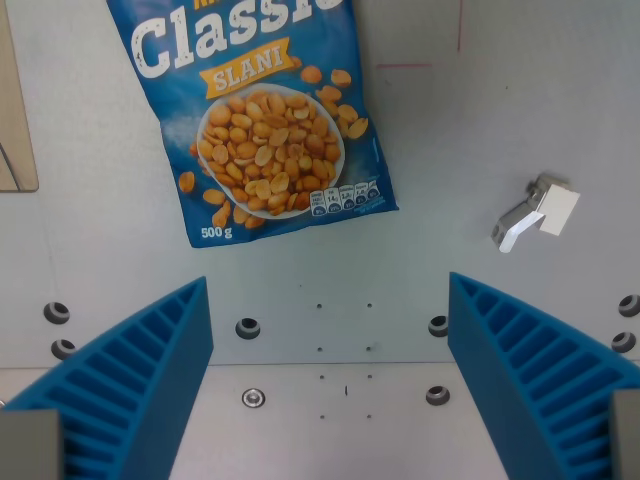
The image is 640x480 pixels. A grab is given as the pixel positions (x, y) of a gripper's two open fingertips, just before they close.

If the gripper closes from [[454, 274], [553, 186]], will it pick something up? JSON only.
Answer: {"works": false, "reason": "finger_hits_object"}

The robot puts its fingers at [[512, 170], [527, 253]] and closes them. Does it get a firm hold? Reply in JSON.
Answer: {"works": true}

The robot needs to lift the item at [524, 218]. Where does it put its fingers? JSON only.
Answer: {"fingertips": [[503, 198], [563, 237]]}

